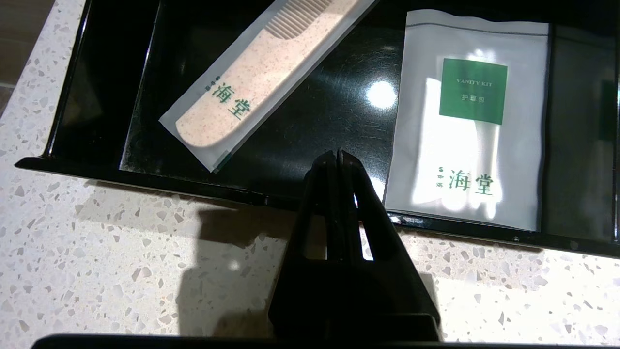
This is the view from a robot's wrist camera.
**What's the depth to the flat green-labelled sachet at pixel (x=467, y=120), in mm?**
142 mm

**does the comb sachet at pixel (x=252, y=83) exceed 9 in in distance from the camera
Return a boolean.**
false

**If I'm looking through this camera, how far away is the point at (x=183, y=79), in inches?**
6.4 in

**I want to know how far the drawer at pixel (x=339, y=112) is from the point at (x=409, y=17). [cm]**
5.8 cm

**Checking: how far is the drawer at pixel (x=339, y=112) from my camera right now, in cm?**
15.5 cm

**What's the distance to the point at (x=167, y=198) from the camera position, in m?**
0.152 m

